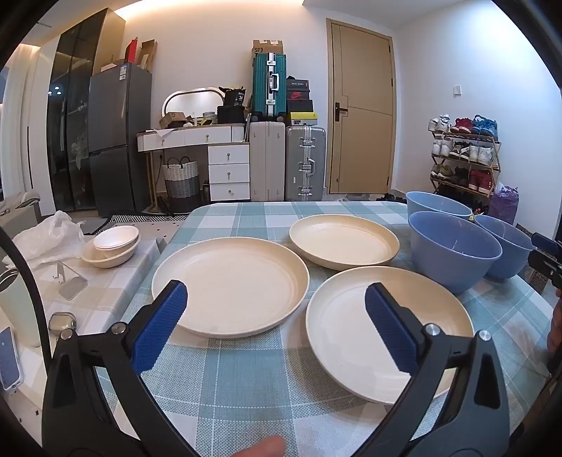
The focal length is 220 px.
**Given pixel 402,329 and pixel 276,37, return the one farther from the camera.**
Pixel 276,37 is farther.

**how far away is pixel 156,235 from pixel 276,37
(in m)**
About 2.78 m.

**Can you tell me which is farther away, pixel 189,159 or pixel 431,297?**
Pixel 189,159 sits farther back.

